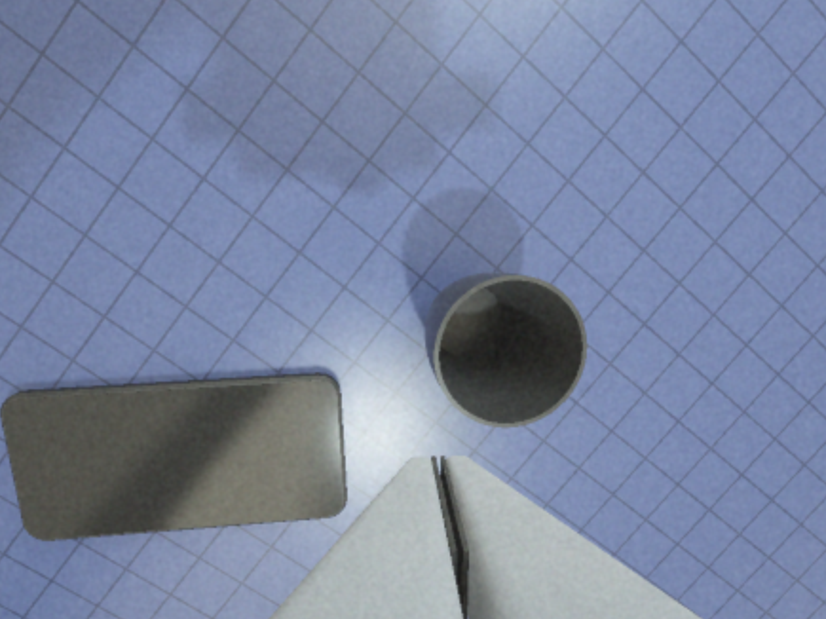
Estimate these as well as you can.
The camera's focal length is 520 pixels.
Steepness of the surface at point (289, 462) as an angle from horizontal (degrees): 0
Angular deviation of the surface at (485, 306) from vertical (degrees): 89
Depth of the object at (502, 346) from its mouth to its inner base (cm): 6.5
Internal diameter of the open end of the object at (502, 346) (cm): 5.0
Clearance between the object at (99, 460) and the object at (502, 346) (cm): 4.5
